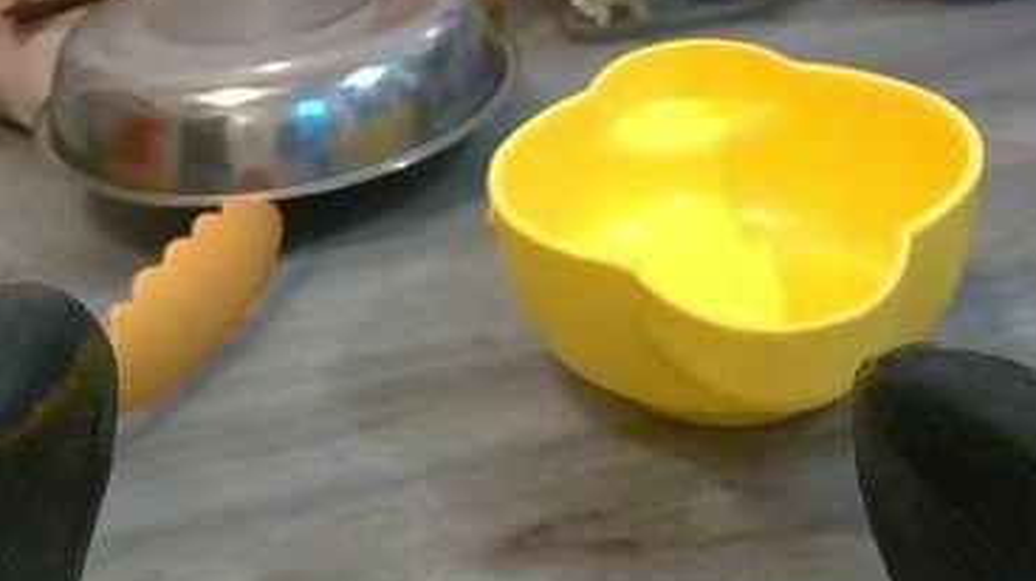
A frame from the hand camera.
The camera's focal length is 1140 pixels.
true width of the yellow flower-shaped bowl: 10.3 centimeters.
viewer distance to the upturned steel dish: 36.4 centimeters.
